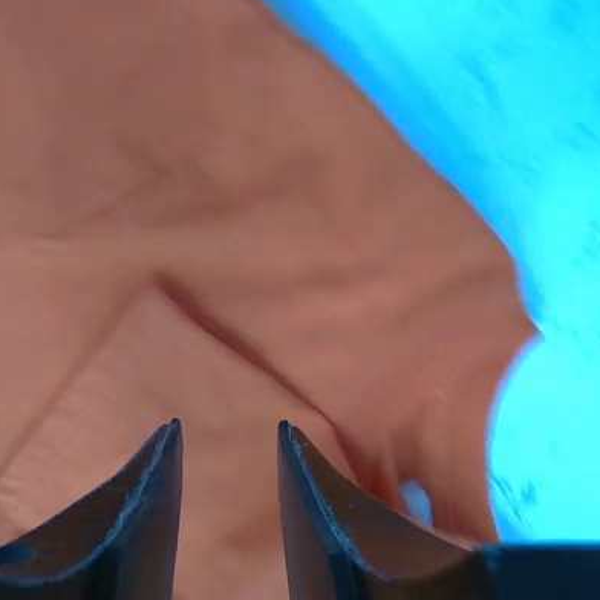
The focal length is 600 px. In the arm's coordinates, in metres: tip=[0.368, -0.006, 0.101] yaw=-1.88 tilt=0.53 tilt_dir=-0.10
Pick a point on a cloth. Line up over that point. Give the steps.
Cloth: pixel (63, 221)
Spot straight below the gripper: (258, 332)
Gap right in the image ~ -0.073 m
Gap up in the image ~ 0.043 m
Image right, in the arm's axes = (cos(yaw), sin(yaw)) = (cos(-1.88), sin(-1.88)) = (-0.304, -0.953)
Image up, in the arm's axes = (-sin(yaw), cos(yaw)) = (0.953, -0.304)
Move = gap right * image right + gap up * image up = -0.073 * (-0.304, -0.953) + 0.043 * (0.953, -0.304) = (0.063, 0.056) m
Target = tip + move = (0.368, -0.006) + (0.063, 0.056) = (0.431, 0.050) m
Distance to move = sqrt(0.063**2 + 0.056**2) = 0.084 m
Lined up before the move (within 0.02 m)? 0.084 >= 0.02, so no
